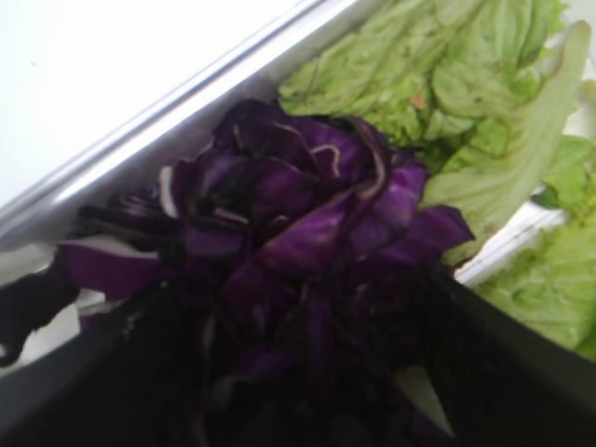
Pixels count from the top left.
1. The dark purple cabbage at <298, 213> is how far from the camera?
about 12 centimetres
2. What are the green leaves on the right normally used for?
Making salads
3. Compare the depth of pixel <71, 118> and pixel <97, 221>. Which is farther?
pixel <71, 118>
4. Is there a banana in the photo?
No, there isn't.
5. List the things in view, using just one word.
Vegetables
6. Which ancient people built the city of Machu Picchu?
The Inca
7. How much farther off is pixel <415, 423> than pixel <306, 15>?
about 2 centimetres
